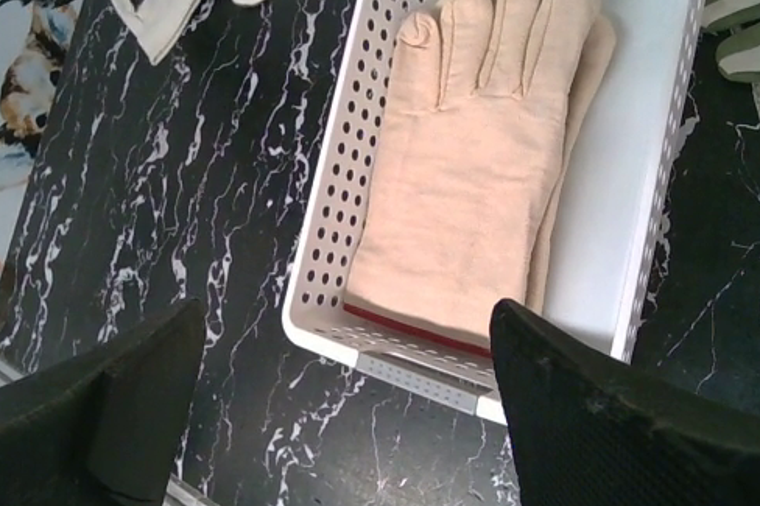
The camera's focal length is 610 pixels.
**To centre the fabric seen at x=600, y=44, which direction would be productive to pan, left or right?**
right

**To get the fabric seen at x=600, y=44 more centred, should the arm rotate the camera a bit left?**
no

